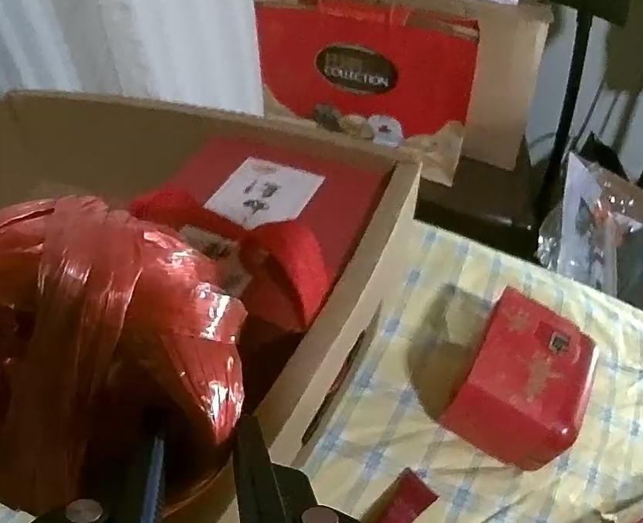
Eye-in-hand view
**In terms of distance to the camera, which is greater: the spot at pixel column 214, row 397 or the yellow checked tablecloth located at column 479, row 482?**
The yellow checked tablecloth located at column 479, row 482

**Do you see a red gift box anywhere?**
Yes

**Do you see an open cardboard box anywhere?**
Yes

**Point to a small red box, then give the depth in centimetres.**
column 519, row 382, 23.3 cm

